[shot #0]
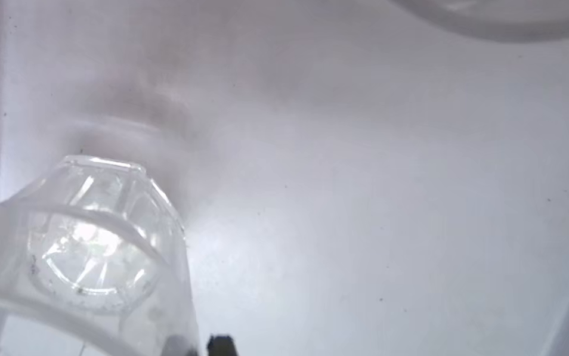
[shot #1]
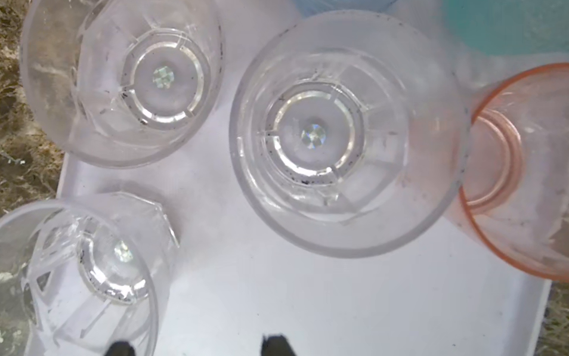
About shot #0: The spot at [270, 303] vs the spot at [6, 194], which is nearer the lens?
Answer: the spot at [6, 194]
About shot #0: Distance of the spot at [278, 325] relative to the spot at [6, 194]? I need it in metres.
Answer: 0.14 metres
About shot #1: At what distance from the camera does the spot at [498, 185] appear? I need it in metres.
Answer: 0.25 metres
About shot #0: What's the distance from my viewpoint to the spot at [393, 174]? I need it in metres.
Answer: 0.18 metres
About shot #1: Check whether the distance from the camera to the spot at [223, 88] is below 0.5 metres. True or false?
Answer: true
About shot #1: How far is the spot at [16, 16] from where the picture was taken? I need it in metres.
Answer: 0.22 metres
